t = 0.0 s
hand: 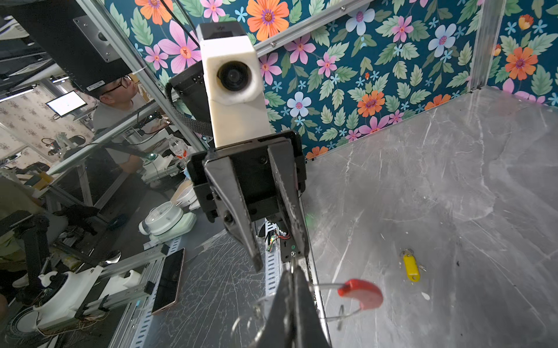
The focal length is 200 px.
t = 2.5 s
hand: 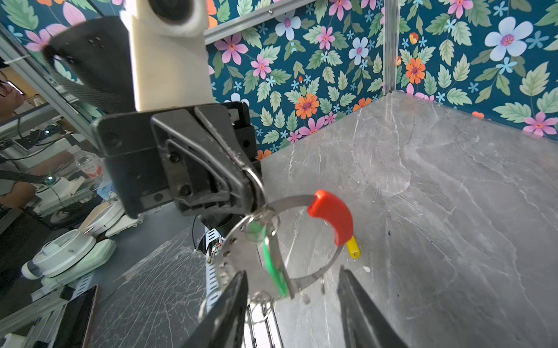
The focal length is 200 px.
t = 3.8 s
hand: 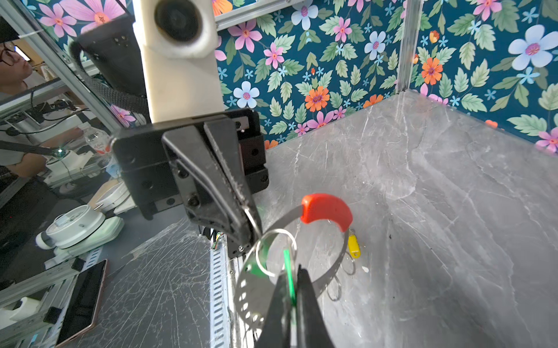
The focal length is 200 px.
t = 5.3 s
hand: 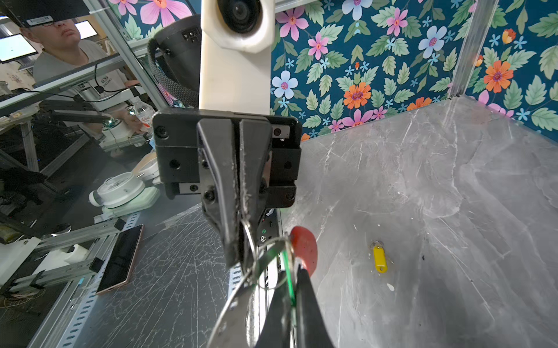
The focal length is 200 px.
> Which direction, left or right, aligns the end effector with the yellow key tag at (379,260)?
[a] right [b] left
a
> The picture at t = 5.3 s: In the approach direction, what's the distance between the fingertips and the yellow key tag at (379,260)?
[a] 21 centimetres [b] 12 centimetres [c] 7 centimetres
a
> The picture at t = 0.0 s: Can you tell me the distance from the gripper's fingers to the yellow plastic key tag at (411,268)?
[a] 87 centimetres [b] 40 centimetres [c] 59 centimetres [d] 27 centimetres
b
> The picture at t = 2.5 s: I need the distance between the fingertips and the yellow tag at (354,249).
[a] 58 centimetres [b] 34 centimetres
b
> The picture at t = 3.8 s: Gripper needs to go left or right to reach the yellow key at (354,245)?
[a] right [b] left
a
